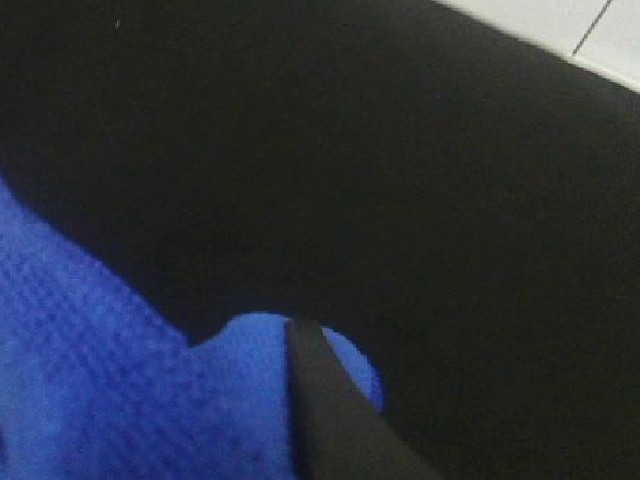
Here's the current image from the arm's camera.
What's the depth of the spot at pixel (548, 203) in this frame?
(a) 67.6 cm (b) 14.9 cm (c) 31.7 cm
a
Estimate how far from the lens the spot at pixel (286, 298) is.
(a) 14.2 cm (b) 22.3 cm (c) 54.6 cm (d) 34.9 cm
c
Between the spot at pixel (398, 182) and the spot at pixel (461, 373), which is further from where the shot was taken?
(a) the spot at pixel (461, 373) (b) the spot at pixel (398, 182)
b
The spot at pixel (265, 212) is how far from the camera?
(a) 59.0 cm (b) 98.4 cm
a
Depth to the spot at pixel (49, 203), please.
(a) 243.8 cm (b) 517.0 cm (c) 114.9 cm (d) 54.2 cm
d
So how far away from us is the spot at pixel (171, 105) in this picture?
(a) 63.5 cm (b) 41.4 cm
a
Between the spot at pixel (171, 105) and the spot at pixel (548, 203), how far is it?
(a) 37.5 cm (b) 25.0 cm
a
